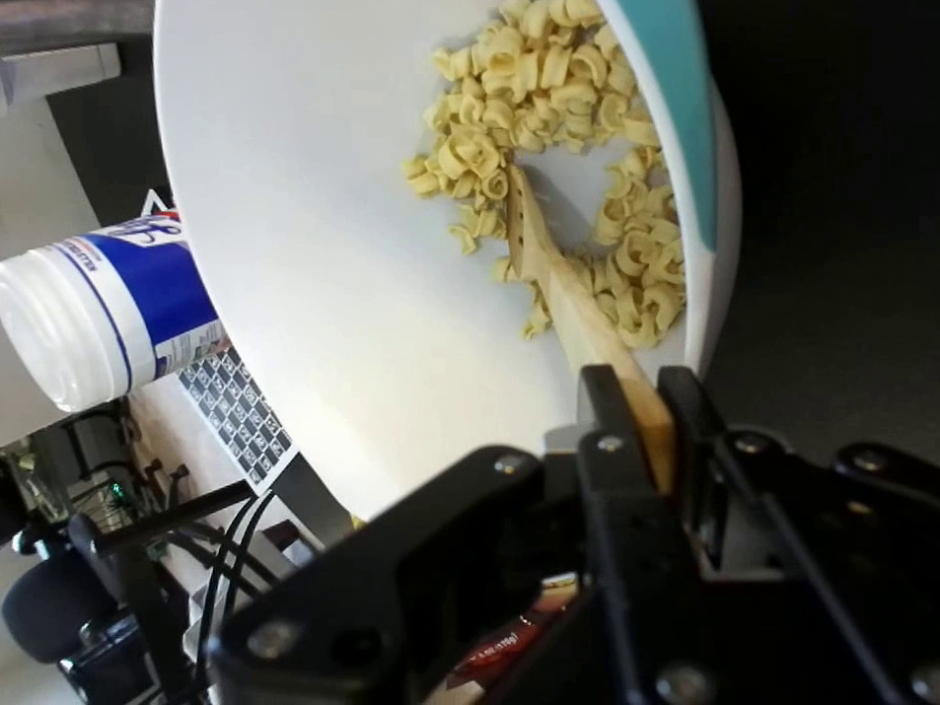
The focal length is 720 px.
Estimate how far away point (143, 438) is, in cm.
364.4
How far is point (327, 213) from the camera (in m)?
0.39
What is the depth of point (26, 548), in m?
3.52
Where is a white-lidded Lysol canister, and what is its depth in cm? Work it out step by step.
Pixel: (114, 301)
Edges: (75, 236), (137, 389)
Size in the image = sqrt((137 - 75)^2 + (389 - 236)^2) = 165 px
Actual size ≈ 10.3 cm
Distance from the camera = focal length * actual size / size in the image = 720 * 10.3 / 165 = 44.9 cm
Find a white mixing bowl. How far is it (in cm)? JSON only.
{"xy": [322, 191], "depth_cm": 38.9}
